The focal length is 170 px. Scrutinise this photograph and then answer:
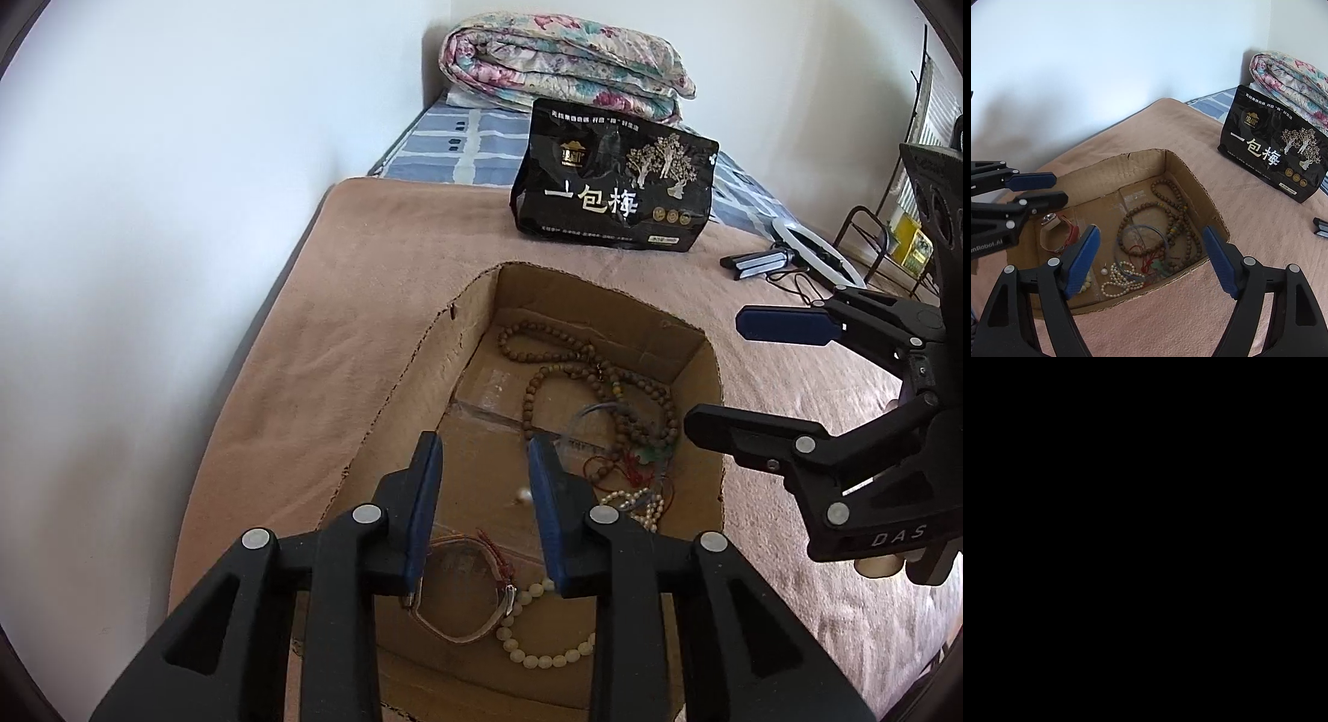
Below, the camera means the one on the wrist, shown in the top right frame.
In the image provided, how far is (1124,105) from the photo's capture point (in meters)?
0.41

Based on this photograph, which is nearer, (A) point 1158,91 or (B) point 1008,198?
(B) point 1008,198

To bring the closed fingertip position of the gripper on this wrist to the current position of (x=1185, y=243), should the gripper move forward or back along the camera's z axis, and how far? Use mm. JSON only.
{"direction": "forward", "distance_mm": 81}

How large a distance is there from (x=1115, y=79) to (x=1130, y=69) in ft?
0.16

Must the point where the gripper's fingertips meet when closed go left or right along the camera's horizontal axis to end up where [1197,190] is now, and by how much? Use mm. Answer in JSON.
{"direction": "right", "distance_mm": 58}

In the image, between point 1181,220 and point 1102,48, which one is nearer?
point 1181,220

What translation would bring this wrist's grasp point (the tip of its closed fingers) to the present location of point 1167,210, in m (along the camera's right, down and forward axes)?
(0.023, 0.007, 0.112)

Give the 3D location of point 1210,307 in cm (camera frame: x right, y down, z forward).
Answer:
(7.6, 16.0, 15.4)

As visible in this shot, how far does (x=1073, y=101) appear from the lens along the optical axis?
0.31 metres

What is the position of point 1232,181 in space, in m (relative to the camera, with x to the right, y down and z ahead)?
(0.154, 0.005, 0.286)

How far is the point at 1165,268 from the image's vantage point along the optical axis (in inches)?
7.35

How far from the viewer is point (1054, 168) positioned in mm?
307

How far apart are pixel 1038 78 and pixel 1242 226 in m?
0.44

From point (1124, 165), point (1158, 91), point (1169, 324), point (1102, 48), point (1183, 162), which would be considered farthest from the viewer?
point (1158, 91)

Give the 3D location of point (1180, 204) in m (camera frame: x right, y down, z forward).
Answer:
(0.046, 0.038, 0.242)

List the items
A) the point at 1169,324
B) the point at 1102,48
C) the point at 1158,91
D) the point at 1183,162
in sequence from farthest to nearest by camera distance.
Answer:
the point at 1158,91 > the point at 1102,48 > the point at 1183,162 > the point at 1169,324

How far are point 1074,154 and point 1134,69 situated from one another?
0.25 m

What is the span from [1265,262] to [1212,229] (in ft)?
0.59

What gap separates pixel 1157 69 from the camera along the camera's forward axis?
0.40 m

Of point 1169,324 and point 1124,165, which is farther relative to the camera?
point 1124,165

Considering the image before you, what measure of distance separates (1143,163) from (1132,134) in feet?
0.48

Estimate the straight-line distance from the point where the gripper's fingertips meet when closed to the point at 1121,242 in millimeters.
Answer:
105

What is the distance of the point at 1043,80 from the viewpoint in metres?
0.24

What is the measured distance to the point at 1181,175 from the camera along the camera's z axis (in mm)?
237

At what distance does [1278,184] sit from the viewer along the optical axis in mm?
264

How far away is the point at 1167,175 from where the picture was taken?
275mm

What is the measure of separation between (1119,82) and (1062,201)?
0.33m
